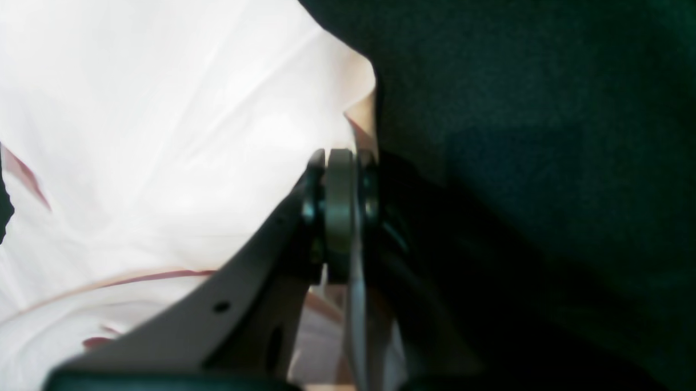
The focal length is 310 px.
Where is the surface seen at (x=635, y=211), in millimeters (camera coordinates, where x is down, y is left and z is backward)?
(5, -97, -104)

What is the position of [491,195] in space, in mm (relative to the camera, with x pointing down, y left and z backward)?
(0, -54, -116)

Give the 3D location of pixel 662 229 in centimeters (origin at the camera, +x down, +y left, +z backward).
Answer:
(1.1, -10.6, -10.3)

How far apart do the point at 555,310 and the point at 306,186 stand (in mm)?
107

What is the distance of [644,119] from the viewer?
0.321ft

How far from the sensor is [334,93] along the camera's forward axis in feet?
0.38

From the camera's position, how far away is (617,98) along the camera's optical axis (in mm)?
98

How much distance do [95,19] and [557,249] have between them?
0.21 m

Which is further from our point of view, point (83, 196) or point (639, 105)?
point (83, 196)

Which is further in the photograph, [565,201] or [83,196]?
[83,196]

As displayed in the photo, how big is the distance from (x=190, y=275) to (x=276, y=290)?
0.11 meters

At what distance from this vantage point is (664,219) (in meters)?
0.10

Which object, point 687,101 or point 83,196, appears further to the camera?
point 83,196

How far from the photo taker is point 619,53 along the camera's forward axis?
0.10 meters

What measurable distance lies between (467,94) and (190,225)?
132 millimetres

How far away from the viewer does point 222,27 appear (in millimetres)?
122

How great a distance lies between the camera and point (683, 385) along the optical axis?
113mm

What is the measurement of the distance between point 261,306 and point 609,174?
0.12m

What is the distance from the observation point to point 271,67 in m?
0.12

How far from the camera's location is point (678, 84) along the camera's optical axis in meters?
0.09

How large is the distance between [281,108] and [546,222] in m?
0.11
